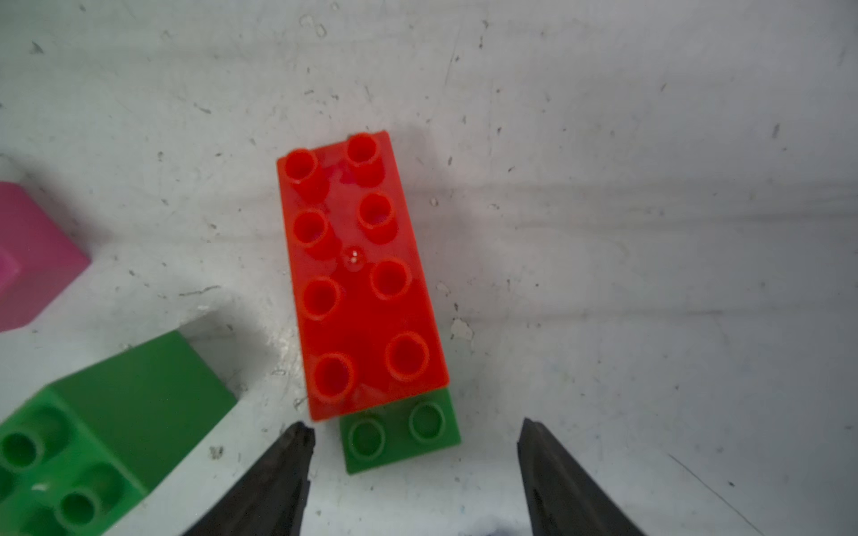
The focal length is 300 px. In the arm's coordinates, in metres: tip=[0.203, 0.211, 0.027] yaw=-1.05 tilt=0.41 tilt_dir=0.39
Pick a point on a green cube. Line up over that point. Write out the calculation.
Green cube: pixel (401, 439)
Where the gripper would land: (418, 414)
Gap right in the picture ≈ -0.006 m
Gap up in the picture ≈ 0.009 m (as if seen from straight overhead; perspective puts the point's pixel below the landing spot)
Picture right, in the arm's axes = (cos(yaw), sin(yaw)) = (cos(-1.05), sin(-1.05)) = (0.498, -0.867)
Picture up, in the arm's axes = (-sin(yaw), cos(yaw)) = (0.867, 0.498)
Move = gap right · picture right + gap up · picture up = -0.006 · (0.498, -0.867) + 0.009 · (0.867, 0.498) = (0.005, 0.010) m
Goal = tip + move = (0.203, 0.211) + (0.005, 0.010) = (0.208, 0.221) m
Distance to move = √(0.005² + 0.010²) = 0.011 m
Lined up already (within 0.02 m)? 0.011 < 0.02, so yes
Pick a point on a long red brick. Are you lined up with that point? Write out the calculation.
Long red brick: pixel (362, 274)
Where the gripper would land: (418, 414)
Gap right in the picture ≈ -0.015 m
Gap up in the picture ≈ 0.050 m
Picture right, in the arm's axes = (cos(yaw), sin(yaw)) = (cos(-1.05), sin(-1.05)) = (0.498, -0.867)
Picture up, in the arm's axes = (-sin(yaw), cos(yaw)) = (0.867, 0.498)
Move = gap right · picture right + gap up · picture up = -0.015 · (0.498, -0.867) + 0.050 · (0.867, 0.498) = (0.036, 0.038) m
Goal = tip + move = (0.203, 0.211) + (0.036, 0.038) = (0.239, 0.249) m
Distance to move = √(0.036² + 0.038²) = 0.052 m
Lined up (within 0.02 m)? 0.052 ≥ 0.02, so no
